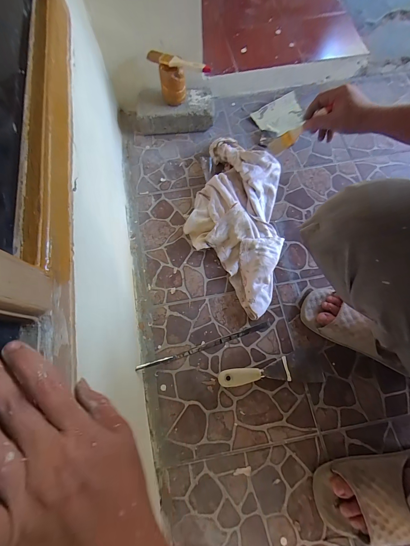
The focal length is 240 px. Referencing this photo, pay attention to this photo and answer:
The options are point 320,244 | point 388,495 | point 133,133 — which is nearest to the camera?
point 320,244

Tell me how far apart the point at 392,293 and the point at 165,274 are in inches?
16.73

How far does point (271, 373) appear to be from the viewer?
0.498 metres

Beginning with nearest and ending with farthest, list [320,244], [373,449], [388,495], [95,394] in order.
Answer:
1. [95,394]
2. [320,244]
3. [388,495]
4. [373,449]

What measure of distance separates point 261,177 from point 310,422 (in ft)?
1.806

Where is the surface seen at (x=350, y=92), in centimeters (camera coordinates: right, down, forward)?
(24.9, -31.1, 42.0)

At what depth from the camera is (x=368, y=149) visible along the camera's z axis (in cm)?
69.4

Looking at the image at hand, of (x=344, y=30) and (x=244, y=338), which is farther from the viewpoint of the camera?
(x=344, y=30)

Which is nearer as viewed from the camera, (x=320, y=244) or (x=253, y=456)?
(x=320, y=244)

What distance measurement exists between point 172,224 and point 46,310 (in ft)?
1.379

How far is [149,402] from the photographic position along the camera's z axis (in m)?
0.485

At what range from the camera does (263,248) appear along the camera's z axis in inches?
21.83

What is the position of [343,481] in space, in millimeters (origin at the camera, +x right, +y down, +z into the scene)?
(239, 362, 439)

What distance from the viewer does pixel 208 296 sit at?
1.819ft

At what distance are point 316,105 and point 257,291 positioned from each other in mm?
386

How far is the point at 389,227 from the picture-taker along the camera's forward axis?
0.721ft

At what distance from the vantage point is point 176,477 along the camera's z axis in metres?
0.449

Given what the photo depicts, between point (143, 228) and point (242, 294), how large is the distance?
0.292 m

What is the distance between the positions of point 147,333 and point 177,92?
24.13 inches

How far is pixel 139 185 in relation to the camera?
25.11 inches

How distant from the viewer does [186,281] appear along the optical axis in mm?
566

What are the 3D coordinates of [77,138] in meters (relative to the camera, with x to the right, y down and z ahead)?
(-0.292, -0.310, 0.540)
